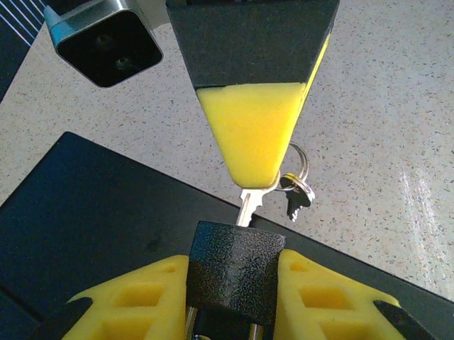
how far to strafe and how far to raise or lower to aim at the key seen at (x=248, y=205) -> Right: 6 mm / up: 14 mm
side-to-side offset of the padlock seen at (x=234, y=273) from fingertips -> Right: 1 mm
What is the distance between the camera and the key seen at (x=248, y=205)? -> About 103 mm
